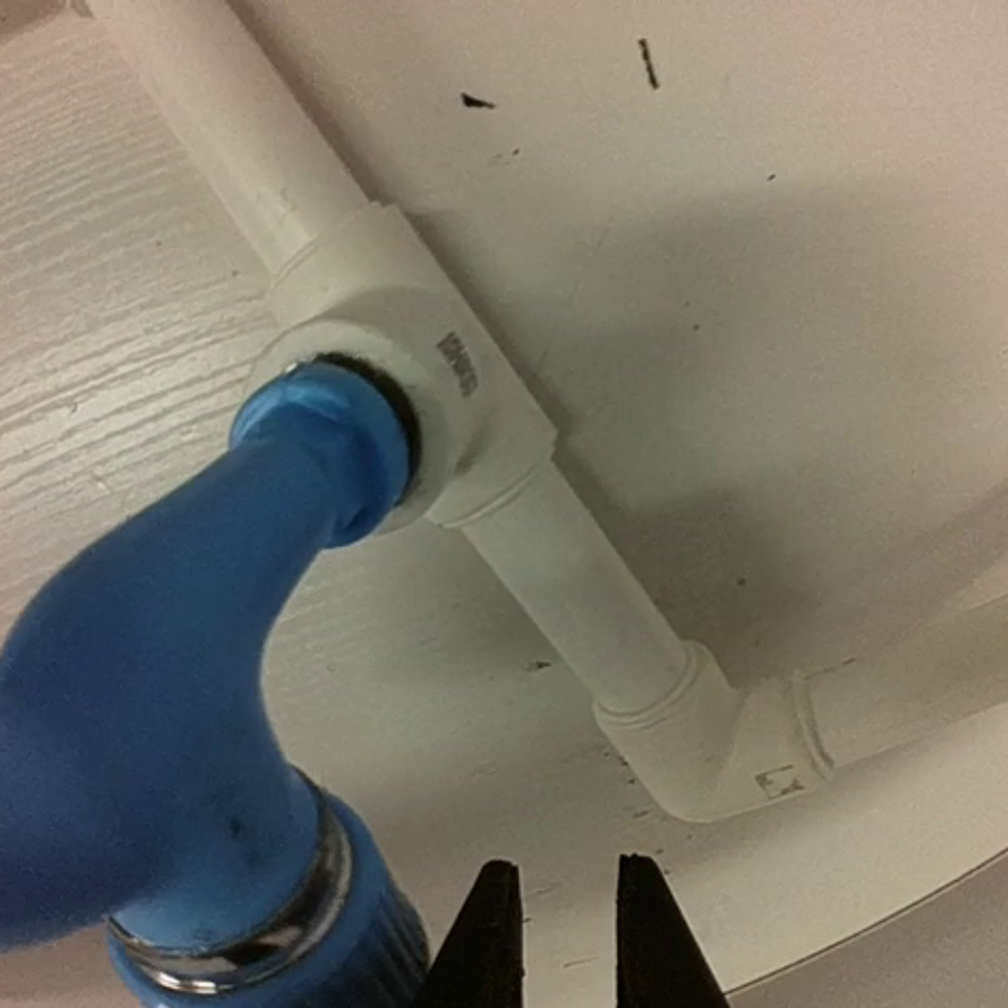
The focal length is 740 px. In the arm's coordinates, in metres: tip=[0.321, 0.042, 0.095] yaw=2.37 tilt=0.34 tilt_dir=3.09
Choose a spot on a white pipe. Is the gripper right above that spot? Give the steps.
White pipe: at (268, 161)
Going straight down, the gripper lands at: (480, 627)
Offset right in the picture ~ -0.044 m
Offset up in the picture ~ 0.112 m
Picture right, in the arm's axes = (cos(yaw), sin(yaw)) = (cos(2.37), sin(2.37)) = (-0.717, 0.697)
Picture up, in the arm's axes = (-sin(yaw), cos(yaw)) = (-0.697, -0.717)
Move = offset right * picture right + offset up * picture up = -0.044 * (-0.717, 0.697) + 0.112 * (-0.697, -0.717) = (-0.047, -0.111) m
New position = tip + move = (0.321, 0.042) + (-0.047, -0.111) = (0.274, -0.069) m
Distance to move = sqrt((-0.047)**2 + (-0.111)**2) = 0.121 m
Lined up (within 0.02 m)? 0.121 >= 0.02, so no
